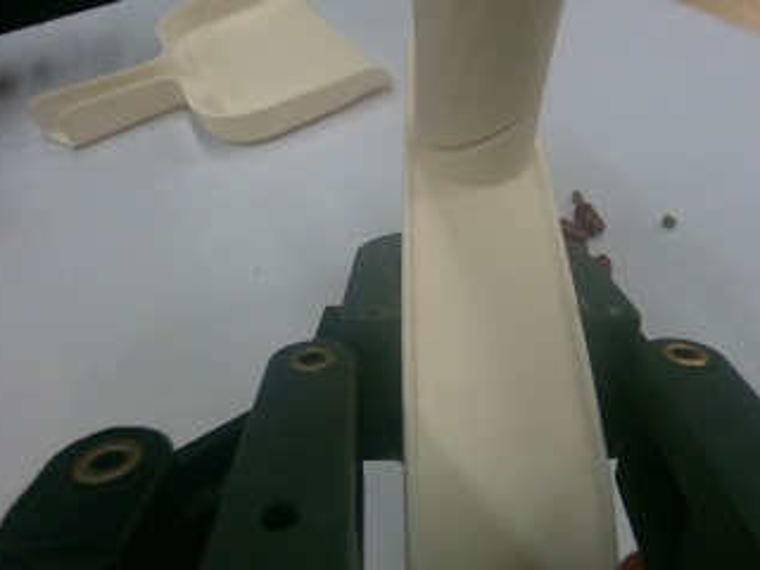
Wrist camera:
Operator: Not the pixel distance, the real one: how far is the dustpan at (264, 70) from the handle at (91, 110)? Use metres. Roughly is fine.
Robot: Approx. 0.10 m
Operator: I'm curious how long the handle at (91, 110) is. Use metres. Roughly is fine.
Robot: Approx. 0.08 m
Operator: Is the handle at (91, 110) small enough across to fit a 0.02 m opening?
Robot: Nope
